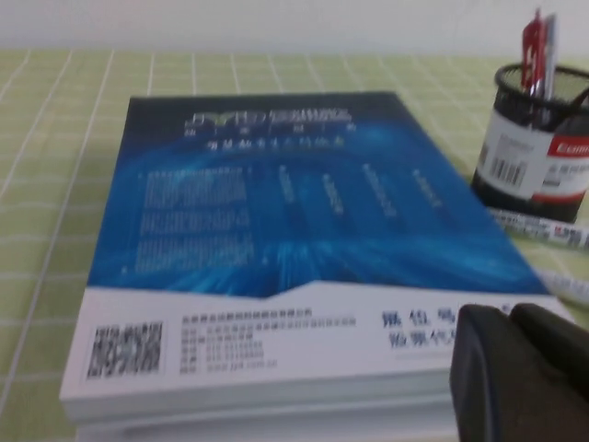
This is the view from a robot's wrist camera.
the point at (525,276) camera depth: 27 centimetres.
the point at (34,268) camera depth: 35 centimetres.
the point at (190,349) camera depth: 23 centimetres.
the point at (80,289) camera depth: 34 centimetres.
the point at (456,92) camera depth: 65 centimetres.
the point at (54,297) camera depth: 33 centimetres.
